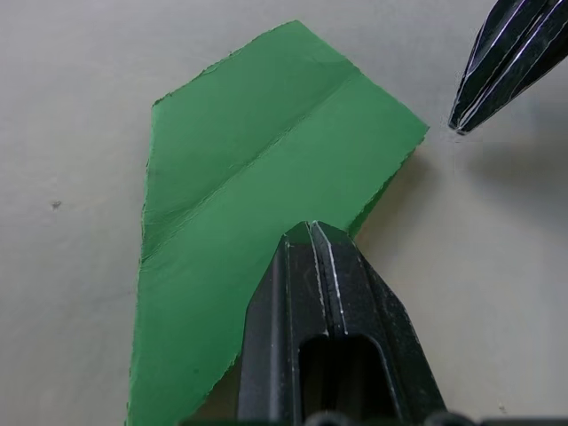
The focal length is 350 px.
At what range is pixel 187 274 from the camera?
93 millimetres

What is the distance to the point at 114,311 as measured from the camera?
3.86 inches

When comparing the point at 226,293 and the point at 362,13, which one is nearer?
the point at 226,293

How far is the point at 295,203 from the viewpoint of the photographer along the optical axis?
0.354 ft

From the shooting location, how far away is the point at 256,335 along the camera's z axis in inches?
2.41

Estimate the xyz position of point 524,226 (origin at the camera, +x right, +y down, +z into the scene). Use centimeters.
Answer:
(9.3, 0.6, 13.3)

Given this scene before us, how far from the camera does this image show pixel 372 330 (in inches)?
2.32

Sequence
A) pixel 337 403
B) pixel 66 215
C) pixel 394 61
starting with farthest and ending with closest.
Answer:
pixel 394 61 → pixel 66 215 → pixel 337 403

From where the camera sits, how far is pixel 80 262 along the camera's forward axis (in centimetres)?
10.5

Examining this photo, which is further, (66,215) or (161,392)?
(66,215)

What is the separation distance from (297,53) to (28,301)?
125 mm

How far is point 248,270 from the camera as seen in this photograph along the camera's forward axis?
9.4 centimetres

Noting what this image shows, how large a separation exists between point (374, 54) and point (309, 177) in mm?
93

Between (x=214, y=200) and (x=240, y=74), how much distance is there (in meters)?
0.054

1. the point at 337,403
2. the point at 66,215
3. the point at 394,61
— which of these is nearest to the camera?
the point at 337,403

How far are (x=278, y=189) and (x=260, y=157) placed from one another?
13 millimetres

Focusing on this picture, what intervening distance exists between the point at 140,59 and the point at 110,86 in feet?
0.063

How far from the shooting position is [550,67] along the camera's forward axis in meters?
0.116

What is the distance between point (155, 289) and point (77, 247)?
0.116ft

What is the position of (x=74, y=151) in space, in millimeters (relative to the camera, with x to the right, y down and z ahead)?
(-75, -22, 124)

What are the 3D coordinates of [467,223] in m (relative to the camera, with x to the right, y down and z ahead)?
(0.069, 0.004, 0.130)

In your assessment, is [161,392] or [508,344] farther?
[508,344]

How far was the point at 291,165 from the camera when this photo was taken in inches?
4.53
